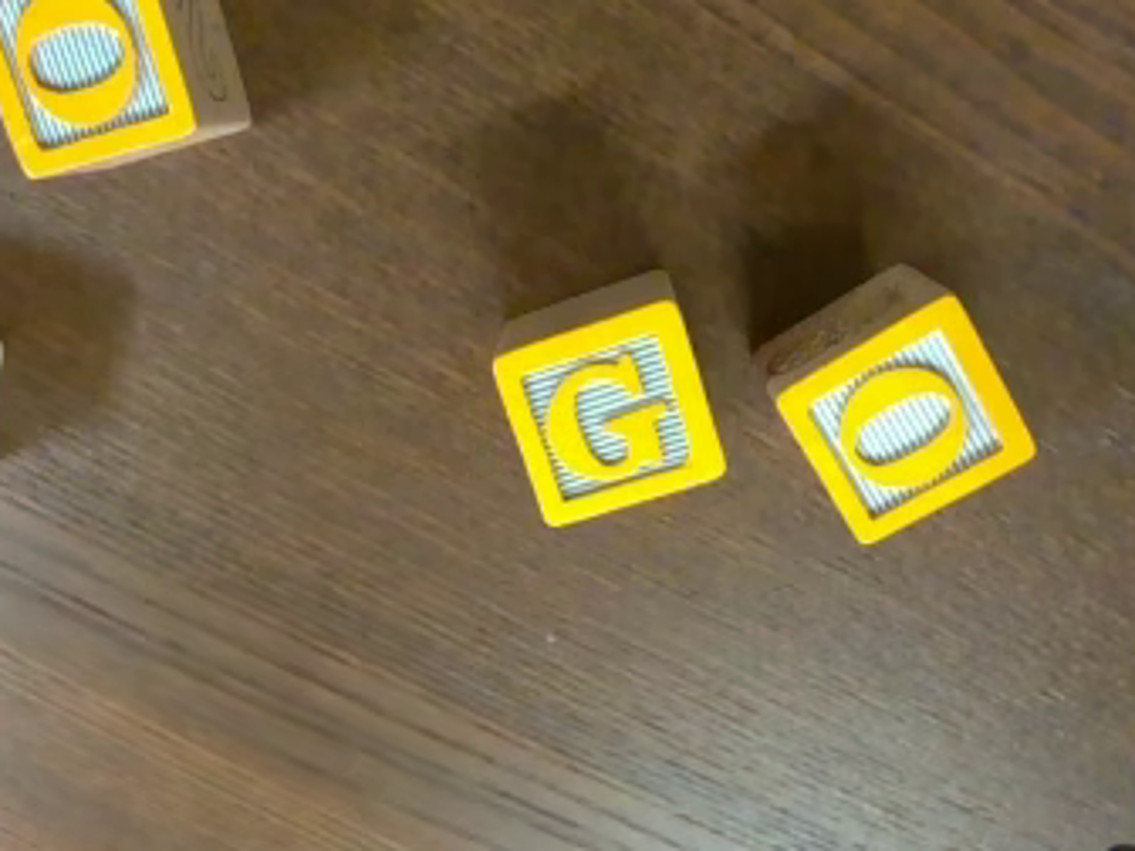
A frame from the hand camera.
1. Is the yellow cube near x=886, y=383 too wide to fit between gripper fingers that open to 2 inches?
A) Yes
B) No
B
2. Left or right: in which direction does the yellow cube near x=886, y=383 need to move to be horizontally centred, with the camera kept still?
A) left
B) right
A
